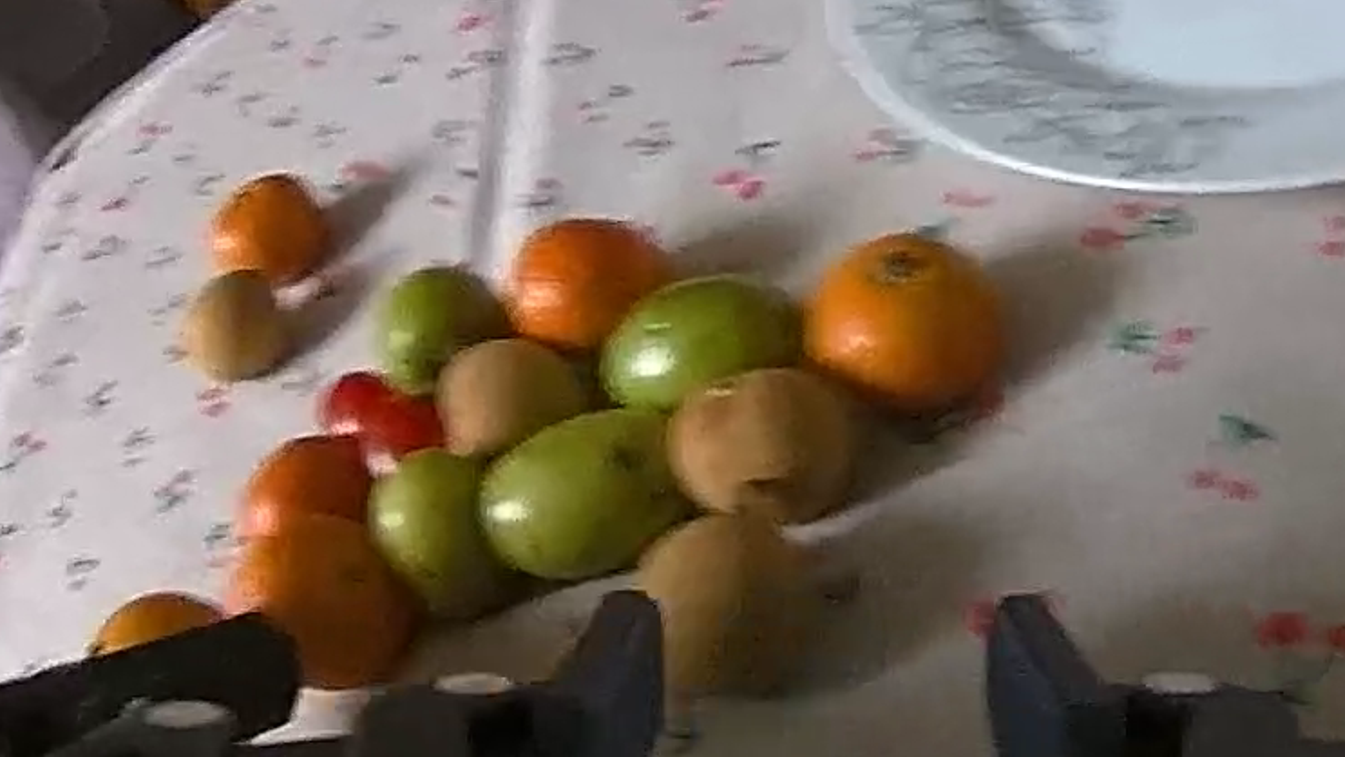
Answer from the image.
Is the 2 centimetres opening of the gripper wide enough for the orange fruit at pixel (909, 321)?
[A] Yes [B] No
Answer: [B] No
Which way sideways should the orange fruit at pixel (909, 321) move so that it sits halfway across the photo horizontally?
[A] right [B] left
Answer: [B] left
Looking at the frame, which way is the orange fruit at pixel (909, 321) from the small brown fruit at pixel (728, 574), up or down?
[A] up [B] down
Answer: [A] up
